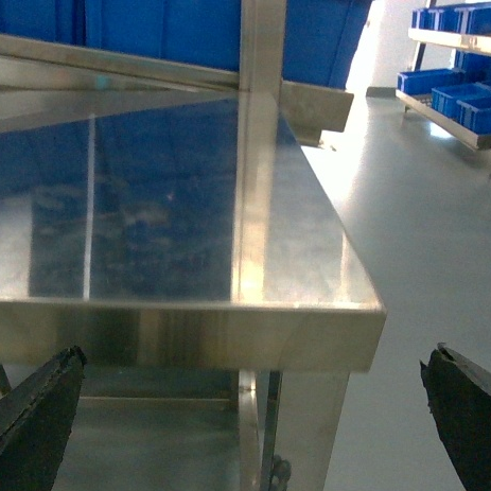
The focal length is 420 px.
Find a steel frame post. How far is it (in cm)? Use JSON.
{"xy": [259, 64], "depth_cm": 64.6}
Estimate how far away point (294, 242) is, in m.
0.243
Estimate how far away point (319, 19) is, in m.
0.685
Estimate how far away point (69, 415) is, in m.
0.092
